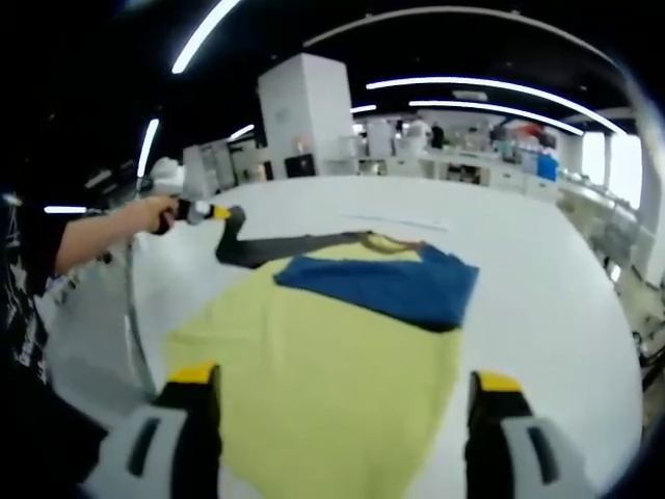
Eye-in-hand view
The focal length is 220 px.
which is deeper pixel column 268, row 447 or pixel column 197, row 185

pixel column 197, row 185

Looking at this photo, what's the depth of pixel column 336, row 214, in cm?

59.7

Farther one, pixel column 175, row 208 or pixel column 477, row 340?

pixel column 175, row 208

In terms of distance from the camera, does pixel column 426, row 104 exceed pixel column 223, row 263?

yep

Determine the distance from pixel column 477, row 340 to pixel column 223, row 263. (in cm)

48.9

